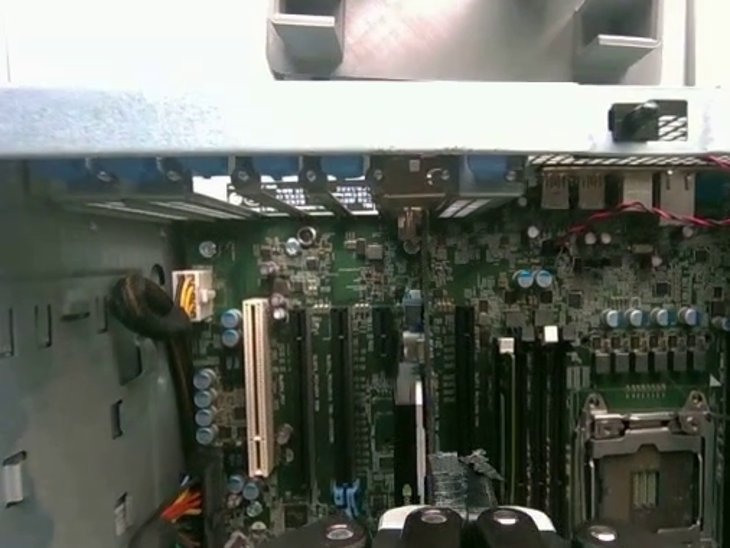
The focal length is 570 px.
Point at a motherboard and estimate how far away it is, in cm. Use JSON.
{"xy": [538, 336], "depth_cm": 28.1}
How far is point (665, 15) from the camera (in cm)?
30.4
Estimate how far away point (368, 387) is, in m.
0.288
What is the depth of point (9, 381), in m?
0.161
